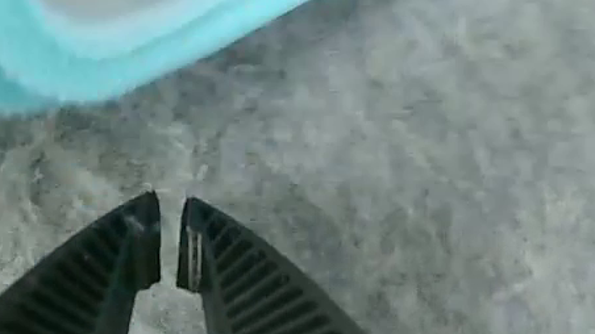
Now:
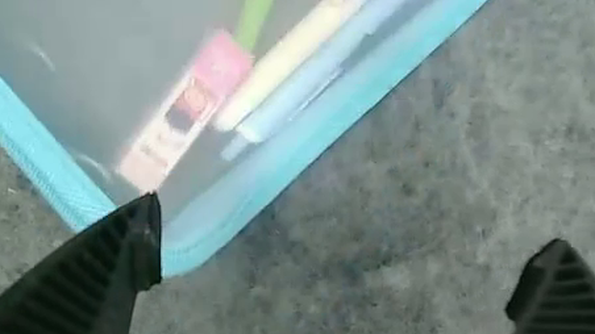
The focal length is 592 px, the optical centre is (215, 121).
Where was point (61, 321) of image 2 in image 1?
on the gripper
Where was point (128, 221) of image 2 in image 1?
on the gripper
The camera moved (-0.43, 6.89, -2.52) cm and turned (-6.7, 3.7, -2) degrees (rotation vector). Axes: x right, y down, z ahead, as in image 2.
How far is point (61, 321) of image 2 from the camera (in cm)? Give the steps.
Same point in image 1: it moves with the camera, so can't triangulate
Depth ≈ 9.2 cm
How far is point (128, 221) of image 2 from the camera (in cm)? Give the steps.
Same point in image 1: it moves with the camera, so can't triangulate
Depth ≈ 11.4 cm
